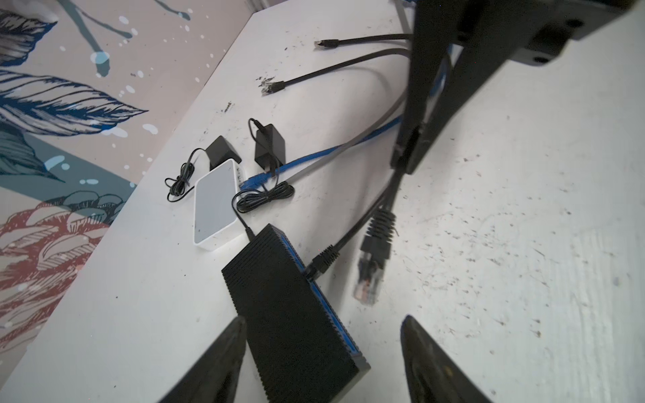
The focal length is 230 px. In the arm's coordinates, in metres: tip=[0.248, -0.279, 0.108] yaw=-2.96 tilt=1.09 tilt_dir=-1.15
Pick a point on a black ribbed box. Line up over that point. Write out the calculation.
Black ribbed box: at (310, 361)
Going straight down, the gripper lands at: (373, 338)
Error right in the image ~ -0.041 m
Error up in the image ~ -0.013 m
Image right, in the arm's axes = (cos(yaw), sin(yaw)) = (cos(-2.96), sin(-2.96)) = (-0.984, -0.181)
Image up, in the arm's axes = (-sin(yaw), cos(yaw)) = (0.181, -0.984)
Move = error right * image right + error up * image up = -0.041 * (-0.984, -0.181) + (-0.013) * (0.181, -0.984) = (0.038, 0.020) m
Target = tip + move = (0.248, -0.279) + (0.038, 0.020) = (0.286, -0.259) m
Length of the move = sqrt(0.038**2 + 0.020**2) = 0.043 m
Already lined up (within 0.02 m)? 0.043 >= 0.02, so no
